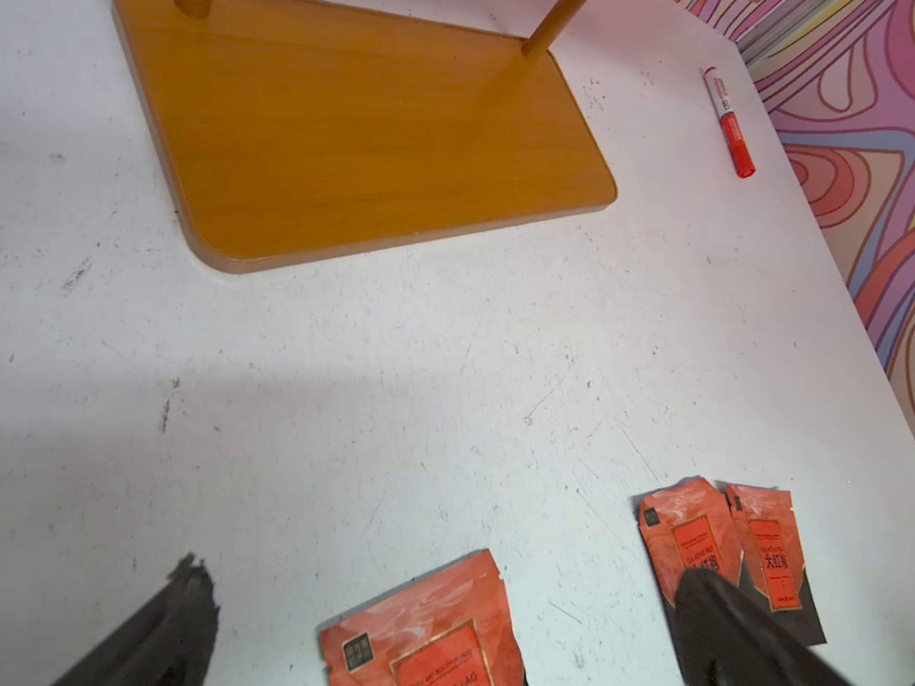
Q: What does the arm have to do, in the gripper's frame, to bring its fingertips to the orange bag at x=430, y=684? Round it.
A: Head 1 cm left, 10 cm down and 4 cm forward.
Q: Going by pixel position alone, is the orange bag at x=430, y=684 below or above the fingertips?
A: In the frame, the orange bag at x=430, y=684 is below the fingertips.
